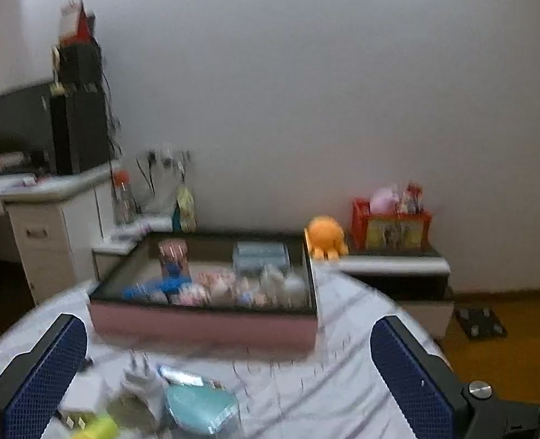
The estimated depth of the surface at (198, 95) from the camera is 1.41m.
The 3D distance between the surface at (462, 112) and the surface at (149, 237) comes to 1.47m.
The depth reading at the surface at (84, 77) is 1.18m.
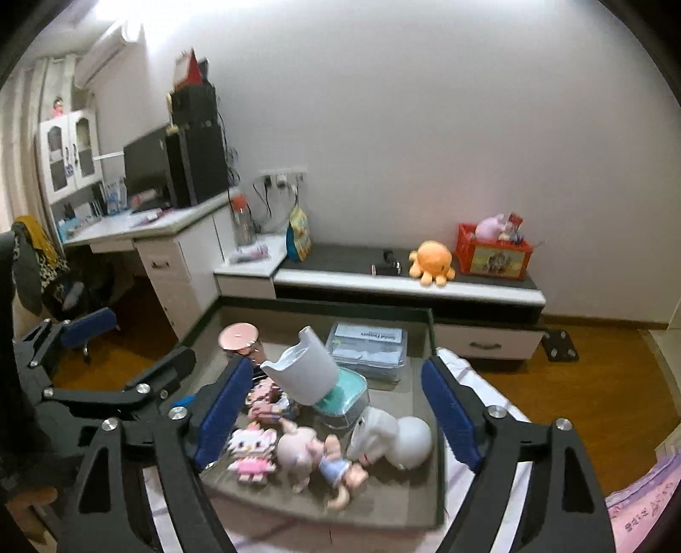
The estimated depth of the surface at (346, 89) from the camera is 0.88m.
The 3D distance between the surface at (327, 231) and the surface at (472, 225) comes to 0.71m.
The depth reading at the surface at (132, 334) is 1.37m.
